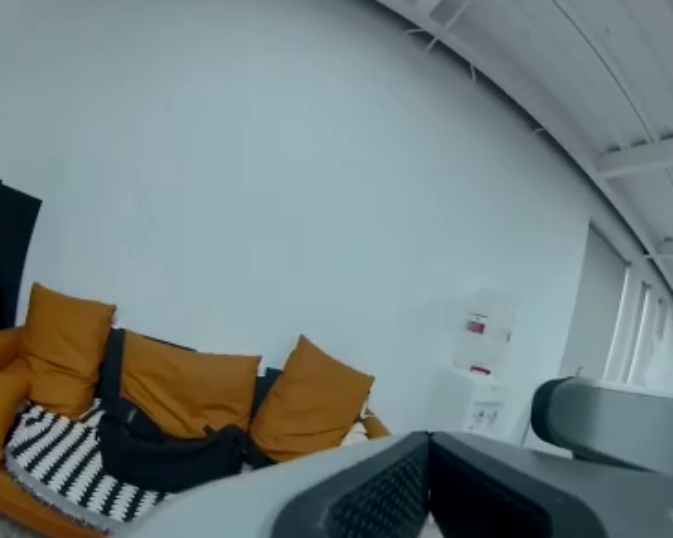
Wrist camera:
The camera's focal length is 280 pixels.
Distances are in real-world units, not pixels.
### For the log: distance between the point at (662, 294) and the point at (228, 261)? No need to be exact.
Roughly 5.8 meters.

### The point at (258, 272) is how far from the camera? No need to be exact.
1.3 meters or so.

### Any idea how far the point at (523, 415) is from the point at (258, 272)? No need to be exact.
I get 2.1 meters.

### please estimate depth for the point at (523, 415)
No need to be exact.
About 1.6 meters.

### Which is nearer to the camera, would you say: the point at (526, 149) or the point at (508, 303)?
The point at (508, 303) is in front.

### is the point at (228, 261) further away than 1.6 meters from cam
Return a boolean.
false

